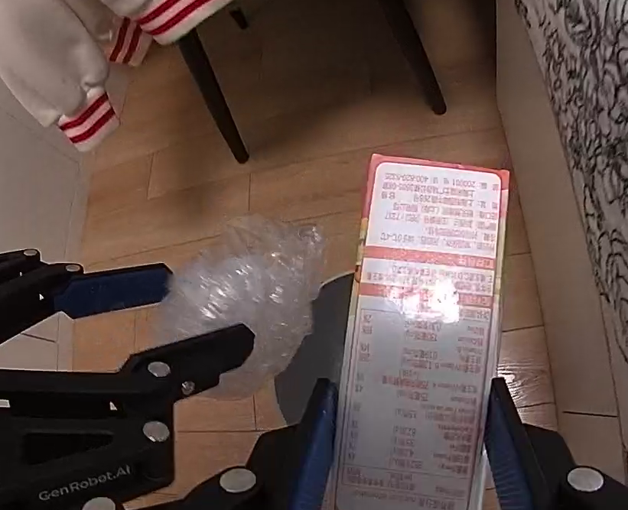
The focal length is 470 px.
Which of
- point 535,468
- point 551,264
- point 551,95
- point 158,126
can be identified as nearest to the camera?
point 535,468

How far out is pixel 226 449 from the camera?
0.789 metres

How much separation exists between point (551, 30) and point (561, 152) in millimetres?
121

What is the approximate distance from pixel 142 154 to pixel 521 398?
97.0 cm

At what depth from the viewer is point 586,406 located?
41.5 centimetres

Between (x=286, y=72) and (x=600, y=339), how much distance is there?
34.58 inches

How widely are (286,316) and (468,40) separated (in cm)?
89.2

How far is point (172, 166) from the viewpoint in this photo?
1026mm

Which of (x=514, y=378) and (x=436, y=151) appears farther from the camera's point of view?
(x=436, y=151)

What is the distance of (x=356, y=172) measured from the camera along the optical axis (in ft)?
2.828

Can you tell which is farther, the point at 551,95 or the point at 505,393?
the point at 551,95

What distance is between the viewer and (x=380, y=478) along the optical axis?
0.343 ft

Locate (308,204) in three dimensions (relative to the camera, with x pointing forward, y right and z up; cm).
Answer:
(87.5, -1.1, 9.3)

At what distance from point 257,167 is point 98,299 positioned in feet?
2.562

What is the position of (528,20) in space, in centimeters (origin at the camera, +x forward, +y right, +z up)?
(34.5, 17.8, 21.1)

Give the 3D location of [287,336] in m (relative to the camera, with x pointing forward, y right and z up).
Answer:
(0.195, -0.012, -0.034)

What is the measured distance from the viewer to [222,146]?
991 millimetres

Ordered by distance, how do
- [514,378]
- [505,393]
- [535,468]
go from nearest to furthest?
[535,468]
[505,393]
[514,378]

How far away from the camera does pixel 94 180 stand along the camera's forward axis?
3.679 feet

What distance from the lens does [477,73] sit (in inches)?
33.30

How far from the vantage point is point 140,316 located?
0.937 meters

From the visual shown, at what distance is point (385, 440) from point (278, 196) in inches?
32.10

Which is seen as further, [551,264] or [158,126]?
[158,126]
